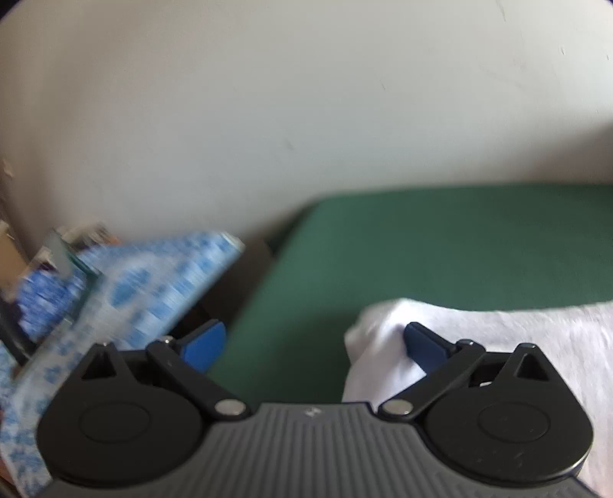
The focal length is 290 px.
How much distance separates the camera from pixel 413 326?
0.437ft

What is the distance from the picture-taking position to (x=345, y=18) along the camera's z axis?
23.4 centimetres

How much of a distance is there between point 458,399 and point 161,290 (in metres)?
0.333

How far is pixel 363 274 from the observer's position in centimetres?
22.8

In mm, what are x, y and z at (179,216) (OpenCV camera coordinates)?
(-241, -68, 460)

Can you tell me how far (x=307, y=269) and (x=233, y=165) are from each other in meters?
0.217

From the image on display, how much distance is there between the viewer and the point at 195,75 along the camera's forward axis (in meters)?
0.306

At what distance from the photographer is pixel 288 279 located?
0.249 m

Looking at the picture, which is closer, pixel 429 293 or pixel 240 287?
pixel 429 293

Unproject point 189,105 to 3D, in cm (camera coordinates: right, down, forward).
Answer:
(-17.9, -21.1, 33.4)

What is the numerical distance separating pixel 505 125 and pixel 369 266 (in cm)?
23.8

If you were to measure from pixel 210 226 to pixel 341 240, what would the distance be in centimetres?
26.9

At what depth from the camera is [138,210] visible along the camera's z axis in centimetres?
47.8

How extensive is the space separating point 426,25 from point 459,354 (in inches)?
12.48

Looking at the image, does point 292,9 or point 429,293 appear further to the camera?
point 292,9

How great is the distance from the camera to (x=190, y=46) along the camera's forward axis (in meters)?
0.278

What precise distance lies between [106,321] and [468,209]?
1.453 feet

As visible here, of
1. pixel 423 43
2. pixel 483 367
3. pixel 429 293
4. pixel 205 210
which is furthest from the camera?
pixel 205 210

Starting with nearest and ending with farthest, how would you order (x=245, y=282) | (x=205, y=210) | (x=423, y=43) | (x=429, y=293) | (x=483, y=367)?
(x=483, y=367)
(x=429, y=293)
(x=423, y=43)
(x=205, y=210)
(x=245, y=282)

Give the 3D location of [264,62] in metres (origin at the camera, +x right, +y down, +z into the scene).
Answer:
(-0.063, -0.232, 0.284)

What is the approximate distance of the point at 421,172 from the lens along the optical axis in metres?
0.321

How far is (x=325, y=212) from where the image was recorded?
33.8 centimetres

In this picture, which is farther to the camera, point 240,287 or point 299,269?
point 240,287
